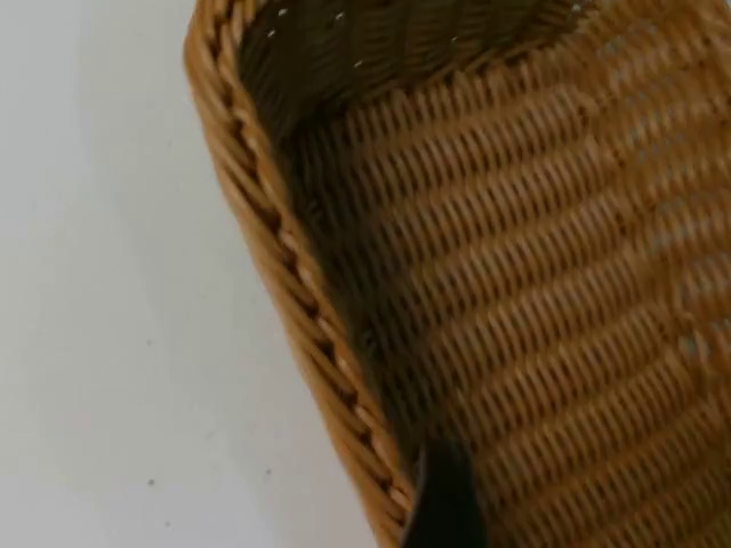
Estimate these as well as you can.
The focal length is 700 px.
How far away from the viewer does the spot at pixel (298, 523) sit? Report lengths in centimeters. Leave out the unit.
24.3

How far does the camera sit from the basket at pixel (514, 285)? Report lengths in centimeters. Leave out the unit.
26.5

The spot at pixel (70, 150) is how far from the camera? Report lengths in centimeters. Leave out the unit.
23.1

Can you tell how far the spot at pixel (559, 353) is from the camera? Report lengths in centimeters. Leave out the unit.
26.8

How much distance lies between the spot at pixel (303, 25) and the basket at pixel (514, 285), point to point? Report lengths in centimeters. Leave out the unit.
12.2

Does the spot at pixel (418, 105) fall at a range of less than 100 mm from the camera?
No

